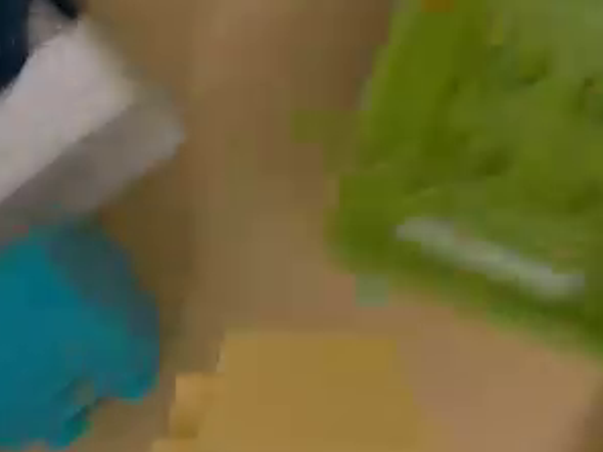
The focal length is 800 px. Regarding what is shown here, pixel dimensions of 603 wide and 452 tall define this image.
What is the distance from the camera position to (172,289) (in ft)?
0.52

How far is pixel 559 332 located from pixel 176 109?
0.08 meters

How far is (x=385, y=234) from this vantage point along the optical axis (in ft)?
0.38

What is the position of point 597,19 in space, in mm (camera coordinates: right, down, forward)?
(42, -30, 115)

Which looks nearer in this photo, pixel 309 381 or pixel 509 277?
pixel 309 381

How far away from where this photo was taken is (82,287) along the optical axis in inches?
5.22

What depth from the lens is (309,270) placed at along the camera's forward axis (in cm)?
15.7

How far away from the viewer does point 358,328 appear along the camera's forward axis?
15.8 cm

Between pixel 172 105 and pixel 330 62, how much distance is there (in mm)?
32

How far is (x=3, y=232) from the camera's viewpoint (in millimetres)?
130

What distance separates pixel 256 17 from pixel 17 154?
6.0 cm

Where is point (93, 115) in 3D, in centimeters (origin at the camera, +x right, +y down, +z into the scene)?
(-3.1, -1.6, 11.6)

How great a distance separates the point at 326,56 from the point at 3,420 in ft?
0.29

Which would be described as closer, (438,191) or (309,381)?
(309,381)

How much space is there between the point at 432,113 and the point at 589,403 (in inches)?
3.07

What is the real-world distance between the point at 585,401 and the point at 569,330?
51mm

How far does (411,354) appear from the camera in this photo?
15.8 centimetres

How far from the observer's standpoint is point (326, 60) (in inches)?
6.13

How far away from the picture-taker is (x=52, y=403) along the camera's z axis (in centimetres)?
13.3

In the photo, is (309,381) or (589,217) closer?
(309,381)

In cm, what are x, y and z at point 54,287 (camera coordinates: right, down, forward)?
(-4.0, 1.0, 12.9)
